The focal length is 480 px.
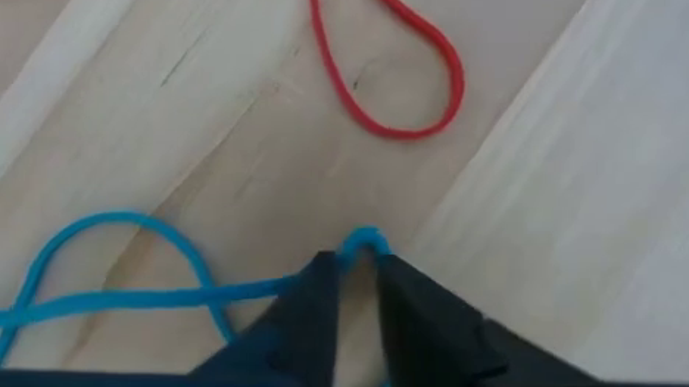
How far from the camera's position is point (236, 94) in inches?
3.79

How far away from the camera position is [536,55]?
10.4cm

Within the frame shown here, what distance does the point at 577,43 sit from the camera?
105 mm

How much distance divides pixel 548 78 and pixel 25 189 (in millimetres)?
111

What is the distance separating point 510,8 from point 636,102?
0.034 meters

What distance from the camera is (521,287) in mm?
106

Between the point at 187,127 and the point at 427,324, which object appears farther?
the point at 187,127

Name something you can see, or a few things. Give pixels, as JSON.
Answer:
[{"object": "blue rubber band", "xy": [137, 219]}, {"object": "red band", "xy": [390, 58]}]

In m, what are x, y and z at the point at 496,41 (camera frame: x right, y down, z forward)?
(0.031, -0.032, 0.103)

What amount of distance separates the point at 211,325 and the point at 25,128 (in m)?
0.056

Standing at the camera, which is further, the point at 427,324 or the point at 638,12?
the point at 638,12

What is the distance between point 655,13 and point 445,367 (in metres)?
0.090

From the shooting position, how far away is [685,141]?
0.109 m

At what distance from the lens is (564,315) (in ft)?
0.353

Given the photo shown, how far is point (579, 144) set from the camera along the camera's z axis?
0.348ft

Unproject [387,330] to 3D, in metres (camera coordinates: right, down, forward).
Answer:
(0.008, 0.027, 0.095)

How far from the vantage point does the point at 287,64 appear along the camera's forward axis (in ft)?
0.319
